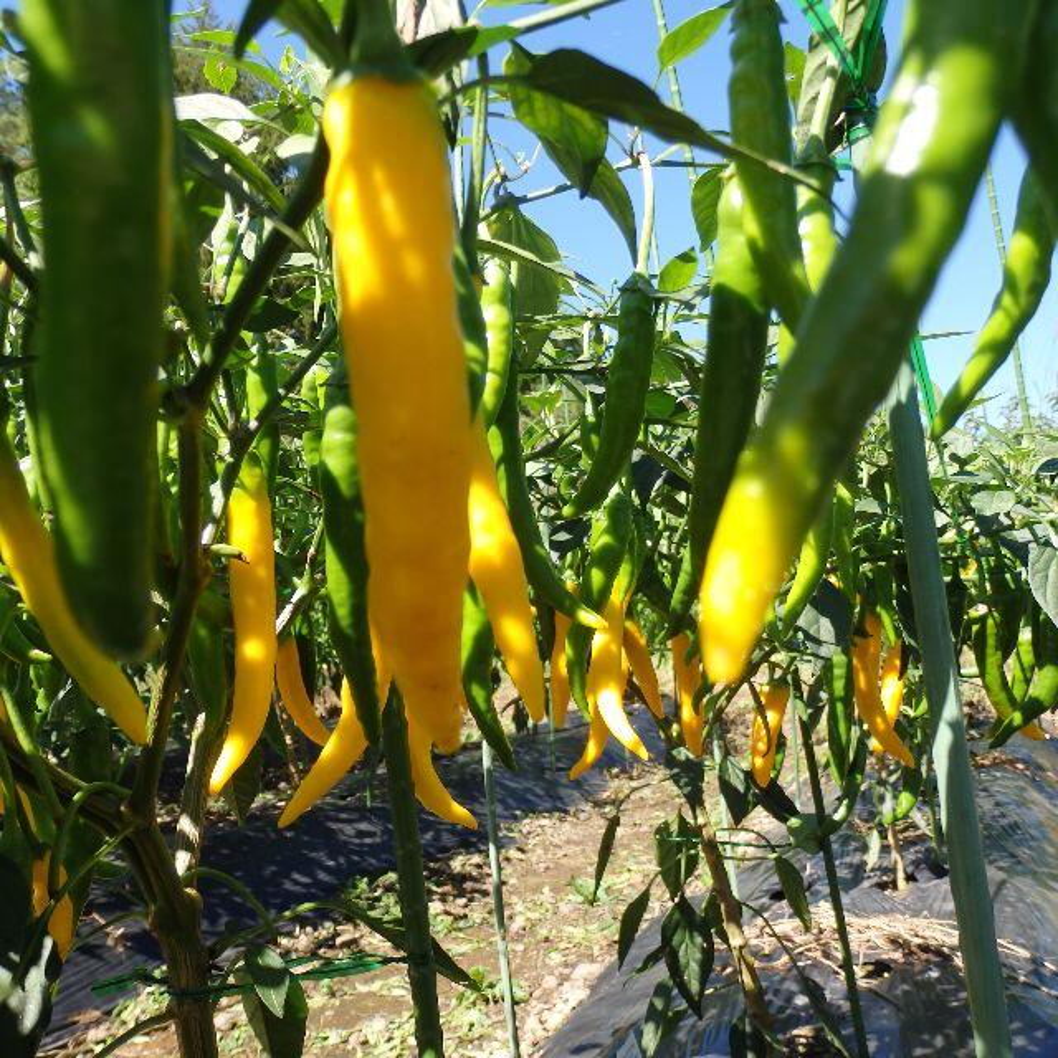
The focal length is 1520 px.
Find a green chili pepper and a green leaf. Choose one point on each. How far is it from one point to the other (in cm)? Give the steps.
Green chili pepper: at (721, 387), depth ≈ 42.6 cm
Green leaf: at (615, 96), depth ≈ 38.1 cm
Gap in the image plane ≈ 7.6 cm
Depth gap = 42.6 - 38.1 = 4.5 cm
Straight-line distance = sqrt(gap in the image plane^2 + depth gap^2) = sqrt(7.6^2 + 4.5^2) = 8.8 cm
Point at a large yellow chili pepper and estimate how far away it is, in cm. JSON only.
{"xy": [402, 376], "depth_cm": 34.5}
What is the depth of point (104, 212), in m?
0.30
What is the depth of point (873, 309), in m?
0.31
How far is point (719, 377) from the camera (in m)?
0.43
